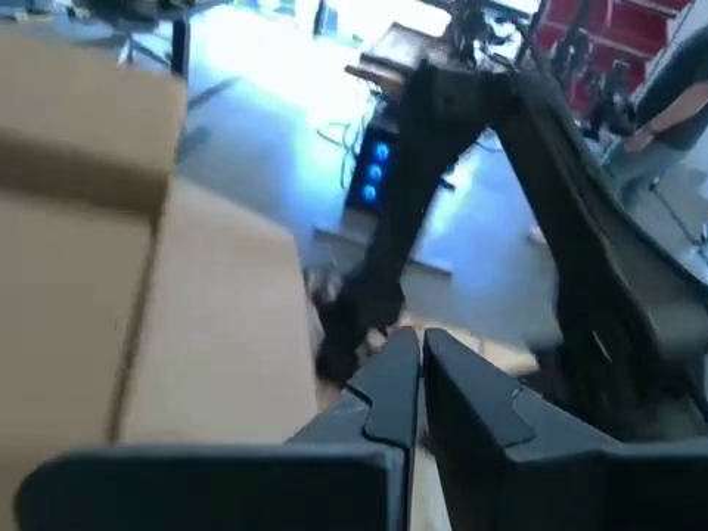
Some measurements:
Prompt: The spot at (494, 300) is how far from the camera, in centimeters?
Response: Roughly 220.2 cm.

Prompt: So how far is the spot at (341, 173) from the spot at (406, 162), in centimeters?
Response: Straight line: 249.8 cm.

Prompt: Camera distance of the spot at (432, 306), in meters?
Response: Close to 2.070 m.

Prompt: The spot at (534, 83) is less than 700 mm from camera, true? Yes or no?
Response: yes

